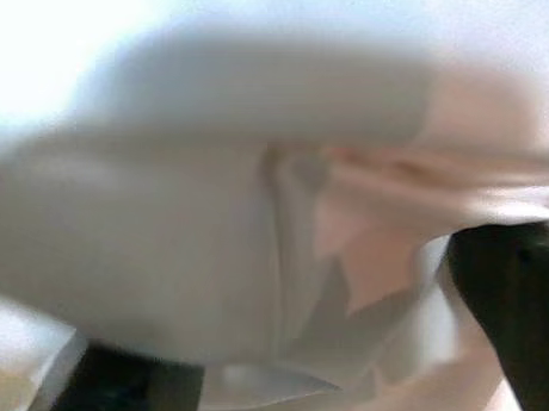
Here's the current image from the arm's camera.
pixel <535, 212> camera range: 0.08 metres
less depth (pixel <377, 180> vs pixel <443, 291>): pixel <377, 180>
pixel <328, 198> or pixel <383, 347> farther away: pixel <383, 347>
